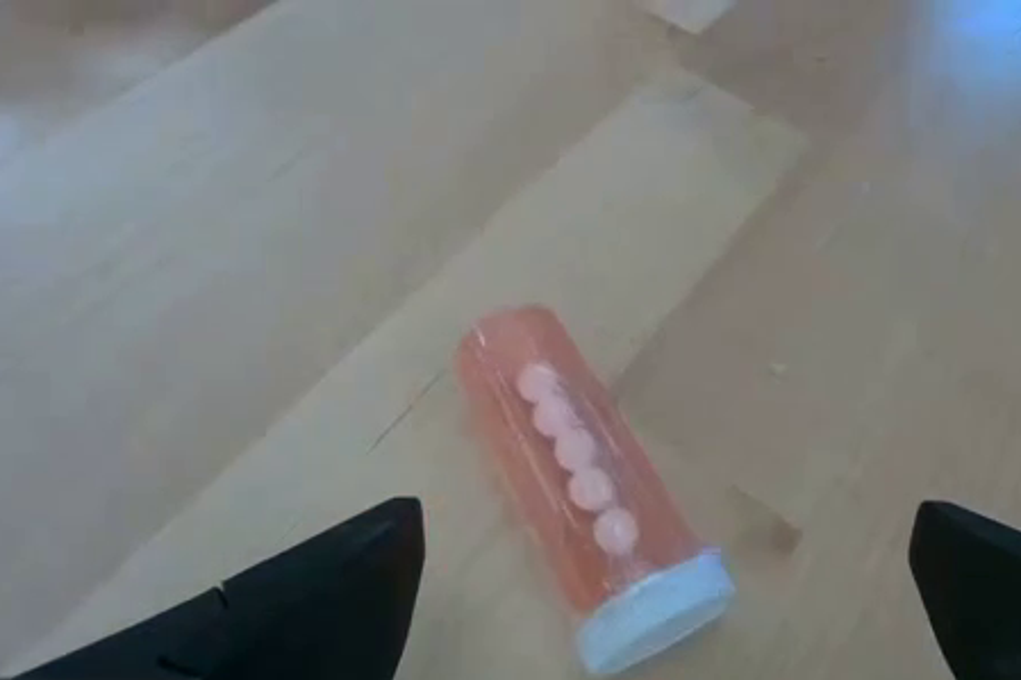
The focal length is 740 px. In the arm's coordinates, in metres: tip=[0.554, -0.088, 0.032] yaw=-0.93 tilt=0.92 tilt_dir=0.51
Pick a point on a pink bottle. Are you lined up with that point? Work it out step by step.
Pink bottle: pixel (646, 583)
Spot straight below the gripper: (647, 577)
Error right in the picture ≈ 0.000 m
Error up in the picture ≈ -0.001 m
Picture right, in the arm's axes = (cos(yaw), sin(yaw)) = (cos(-0.93), sin(-0.93)) = (0.598, -0.802)
Picture up, in the arm's axes = (-sin(yaw), cos(yaw)) = (0.802, 0.598)
Move = error right × picture right + error up × picture up = 0.000 × (0.598, -0.802) + (-0.001) × (0.802, 0.598) = (-0.001, -0.001) m
Target = tip + move = (0.554, -0.088) + (-0.001, -0.001) = (0.553, -0.089) m
Length of the move = √((-0.001)² + (-0.001)²) = 0.001 m
Lined up (within 0.02 m)? 0.001 < 0.02, so yes
